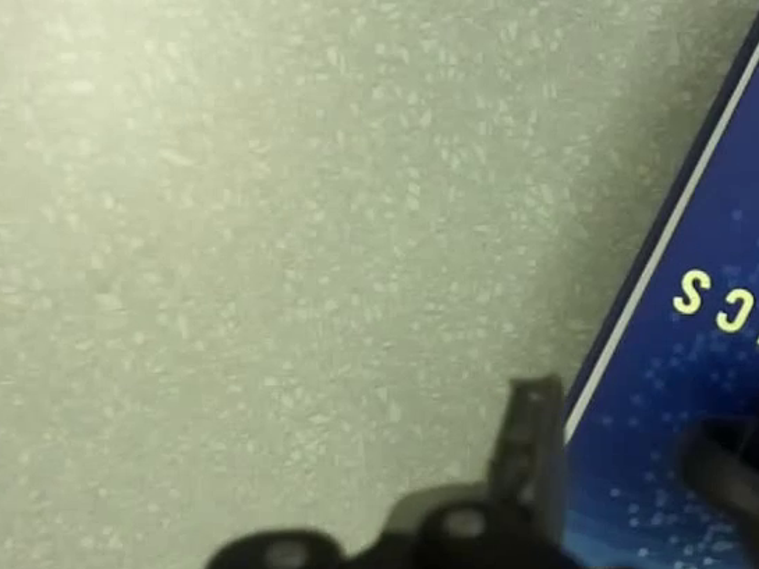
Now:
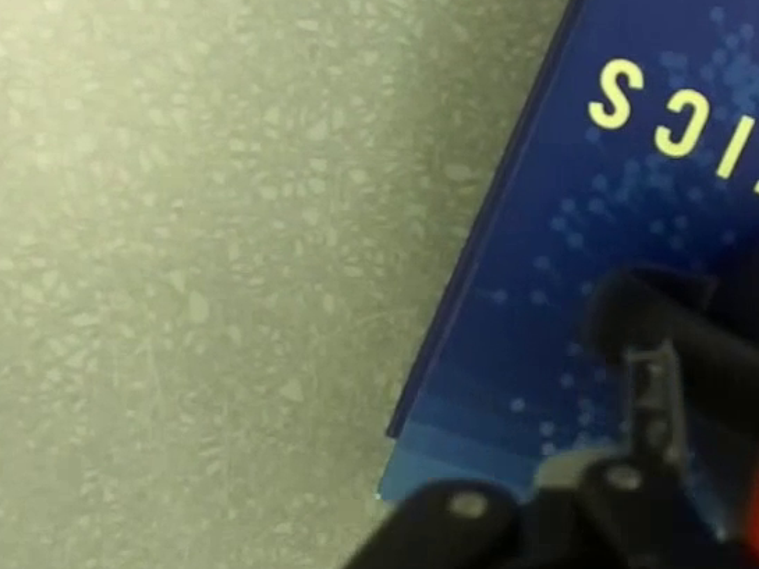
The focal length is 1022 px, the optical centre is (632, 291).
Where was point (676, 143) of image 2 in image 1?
[730, 323]
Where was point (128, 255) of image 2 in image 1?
[352, 377]
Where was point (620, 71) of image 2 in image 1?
[695, 277]
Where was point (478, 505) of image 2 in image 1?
on the gripper
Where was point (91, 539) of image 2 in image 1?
hidden
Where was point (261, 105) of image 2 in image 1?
[447, 280]
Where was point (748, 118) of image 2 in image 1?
out of view
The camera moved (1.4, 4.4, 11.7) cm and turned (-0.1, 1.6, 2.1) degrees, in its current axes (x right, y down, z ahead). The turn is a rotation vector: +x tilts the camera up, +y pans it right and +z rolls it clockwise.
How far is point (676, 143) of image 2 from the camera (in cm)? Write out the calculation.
In image 1: (730, 323)
Lens distortion: small
With the camera's turn undone = (730, 323) rotated by (0.1, -1.6, -2.1) degrees = (702, 318)
Parallax in y = 318 − 143 = 175 px
Pixels from centre = 318 − 291 = 27 px
Depth = (focal length × move down − pixels from centre × move ahead) / parallax = (1022 × 4.4 − 27 × 11.7) / 175 = (4496.8 − 315.9) / 175 = 4180.9 / 175 = 23.9 cm
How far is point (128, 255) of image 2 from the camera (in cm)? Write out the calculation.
In image 1: (352, 377)
Lens distortion: small
With the camera's turn undone = (352, 377) rotated by (0.1, -1.6, -2.1) degrees = (324, 387)
Parallax in x = 324 − 128 = 196 px
Pixels from centre = 324 − 632 = -308 px
Depth = (focal length × move right − pixels from centre × move ahead) / parallax = (1022 × 1.4 − (-308) × 11.7) / 196 = (1430.8 − (-3603.6)) / 196 = 5034.4 / 196 = 25.7 cm
